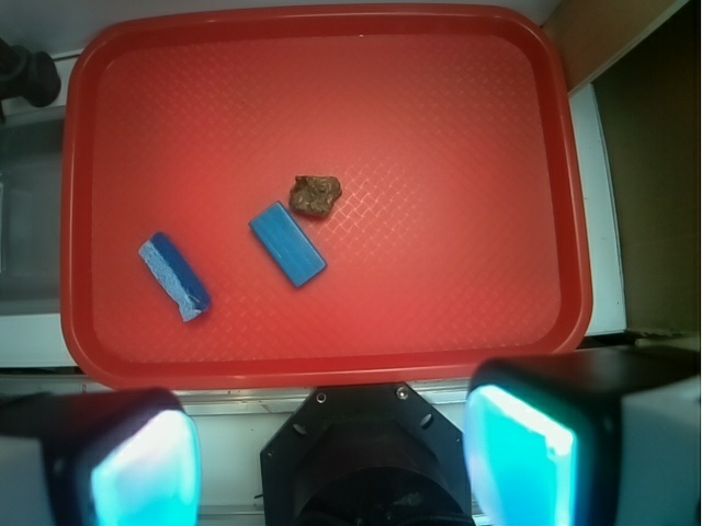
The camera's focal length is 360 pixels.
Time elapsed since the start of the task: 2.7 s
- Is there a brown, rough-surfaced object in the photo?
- Yes, there is.
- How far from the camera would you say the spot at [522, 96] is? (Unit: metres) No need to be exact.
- ~0.29 m.
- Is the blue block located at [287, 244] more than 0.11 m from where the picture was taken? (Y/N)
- Y.
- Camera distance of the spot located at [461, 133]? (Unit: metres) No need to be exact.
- ~0.28 m.
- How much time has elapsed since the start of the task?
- 2.7 seconds
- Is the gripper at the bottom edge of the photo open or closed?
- It is open.
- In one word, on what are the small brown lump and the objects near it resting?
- Tray
